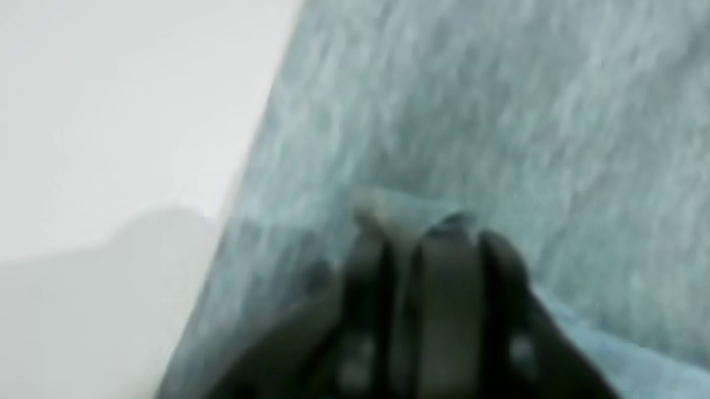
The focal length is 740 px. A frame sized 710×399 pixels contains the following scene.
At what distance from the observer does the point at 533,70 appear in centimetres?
17.4

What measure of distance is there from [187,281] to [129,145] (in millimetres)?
26

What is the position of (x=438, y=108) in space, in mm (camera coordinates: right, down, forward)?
(19, -19, 164)

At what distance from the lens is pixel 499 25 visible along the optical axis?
17.1cm

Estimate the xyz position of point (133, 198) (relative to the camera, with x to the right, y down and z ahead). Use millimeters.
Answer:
(-38, 0, 136)

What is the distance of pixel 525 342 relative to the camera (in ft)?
0.289

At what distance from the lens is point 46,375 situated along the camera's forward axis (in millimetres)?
130

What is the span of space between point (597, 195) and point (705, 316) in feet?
0.151

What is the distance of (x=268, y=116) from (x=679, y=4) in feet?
0.373

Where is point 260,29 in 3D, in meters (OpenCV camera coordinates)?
(-0.017, -0.031, 0.147)

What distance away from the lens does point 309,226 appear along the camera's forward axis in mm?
150

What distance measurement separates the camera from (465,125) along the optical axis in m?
0.166

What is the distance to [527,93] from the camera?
173mm

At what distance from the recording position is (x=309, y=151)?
150 mm

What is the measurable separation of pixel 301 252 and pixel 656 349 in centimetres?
9.2

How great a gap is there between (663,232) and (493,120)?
0.052 metres

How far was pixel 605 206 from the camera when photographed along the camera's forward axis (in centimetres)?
17.1

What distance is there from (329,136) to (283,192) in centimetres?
1.5
